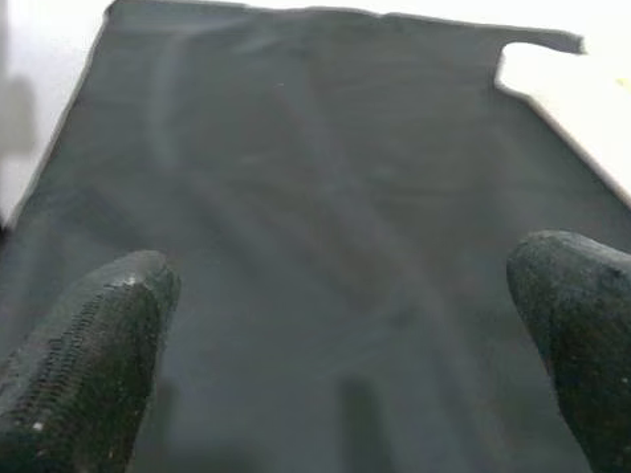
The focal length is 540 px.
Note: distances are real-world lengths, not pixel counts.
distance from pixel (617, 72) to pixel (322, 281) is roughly 15.5 in
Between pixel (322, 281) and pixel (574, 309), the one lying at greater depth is pixel (322, 281).
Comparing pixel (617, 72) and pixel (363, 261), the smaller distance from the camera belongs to pixel (363, 261).
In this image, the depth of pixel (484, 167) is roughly 15.9 in.
